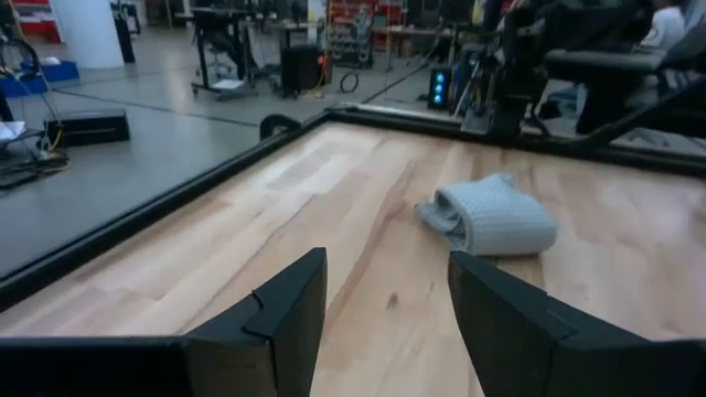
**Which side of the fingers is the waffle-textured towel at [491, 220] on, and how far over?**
Right: 0.102m.

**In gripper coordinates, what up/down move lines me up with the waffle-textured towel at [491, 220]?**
Down: 0.060m.

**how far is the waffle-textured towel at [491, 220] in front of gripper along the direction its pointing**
0.178m.

